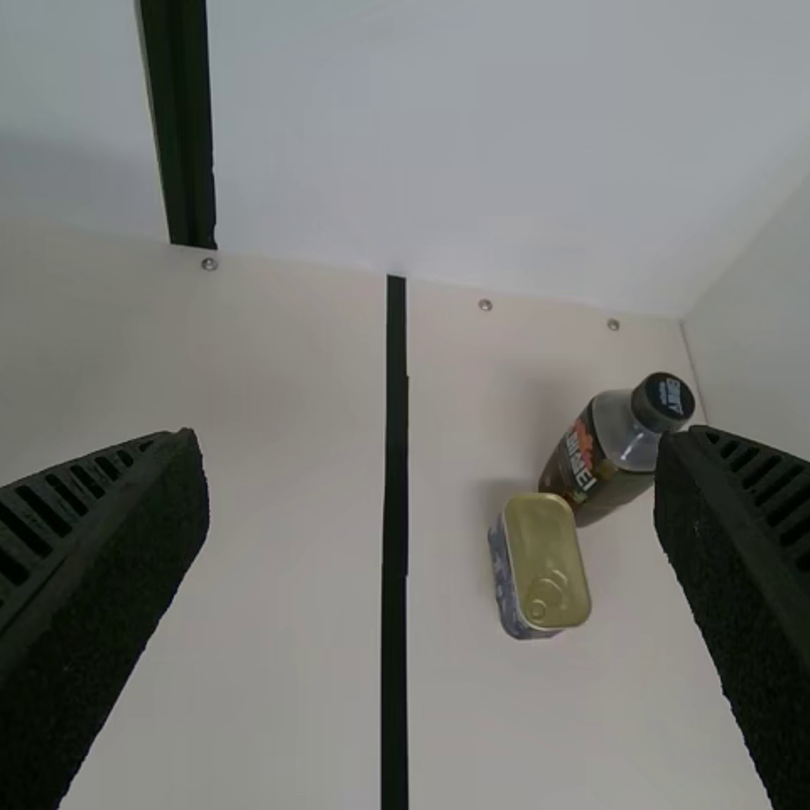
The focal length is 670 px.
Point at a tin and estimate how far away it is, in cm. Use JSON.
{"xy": [545, 566], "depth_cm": 47.7}
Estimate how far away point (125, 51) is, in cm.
43.9
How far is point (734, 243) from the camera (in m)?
0.630
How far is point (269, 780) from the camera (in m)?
0.400
